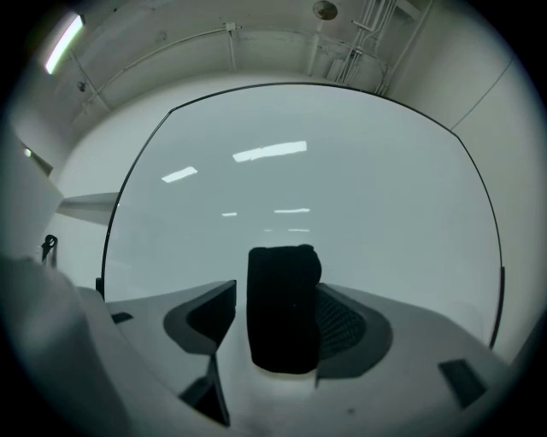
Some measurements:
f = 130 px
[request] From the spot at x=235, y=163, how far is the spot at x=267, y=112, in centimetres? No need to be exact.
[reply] Around 41cm.
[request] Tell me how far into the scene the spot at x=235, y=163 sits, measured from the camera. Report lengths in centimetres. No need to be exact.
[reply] Close to 50cm.
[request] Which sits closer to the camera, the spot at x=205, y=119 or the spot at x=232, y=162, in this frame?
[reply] The spot at x=232, y=162 is nearer.
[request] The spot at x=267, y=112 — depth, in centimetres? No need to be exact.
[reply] Close to 61cm.
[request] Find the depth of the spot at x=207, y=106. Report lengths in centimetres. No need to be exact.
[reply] Depth: 62cm.
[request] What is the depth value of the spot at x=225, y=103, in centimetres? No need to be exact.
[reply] 63cm.
